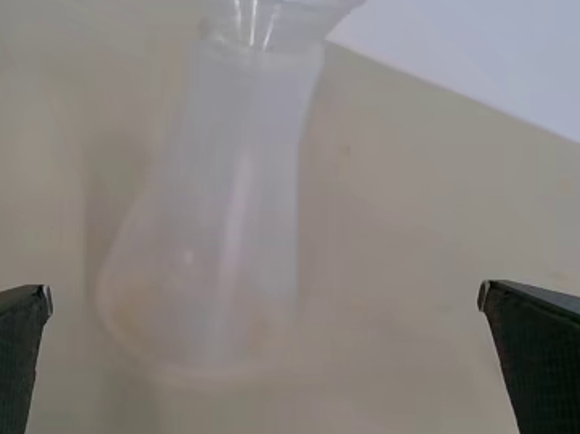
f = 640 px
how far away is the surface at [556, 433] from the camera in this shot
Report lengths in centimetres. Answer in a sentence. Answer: The distance from the camera to the surface at [556, 433] is 8.0 cm.
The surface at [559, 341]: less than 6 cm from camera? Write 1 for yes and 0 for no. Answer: 0
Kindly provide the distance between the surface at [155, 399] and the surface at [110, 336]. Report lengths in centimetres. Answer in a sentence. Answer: Measured point to point, the surface at [155, 399] and the surface at [110, 336] are 4.0 cm apart.
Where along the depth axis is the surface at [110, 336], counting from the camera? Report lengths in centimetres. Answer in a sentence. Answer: The depth of the surface at [110, 336] is 26.1 cm.
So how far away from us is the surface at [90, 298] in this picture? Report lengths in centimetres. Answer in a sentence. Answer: The z-distance from the camera to the surface at [90, 298] is 27.9 cm.
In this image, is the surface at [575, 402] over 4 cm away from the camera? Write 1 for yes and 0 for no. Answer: 1
